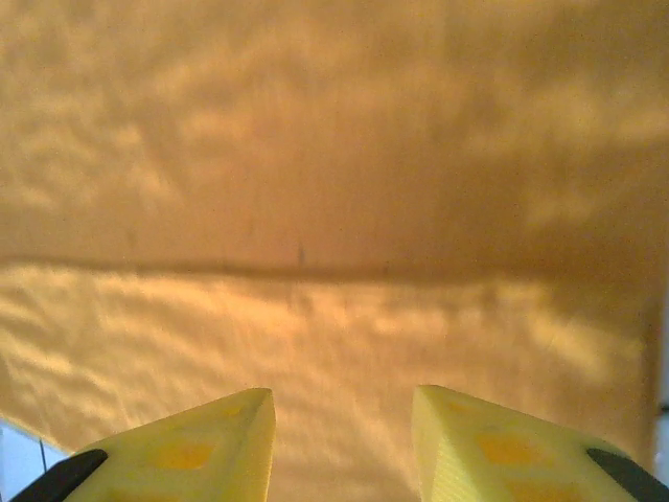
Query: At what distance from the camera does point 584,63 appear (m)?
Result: 0.098
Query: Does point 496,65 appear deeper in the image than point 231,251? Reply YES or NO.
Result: NO
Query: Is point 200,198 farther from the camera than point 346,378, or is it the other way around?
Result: point 200,198
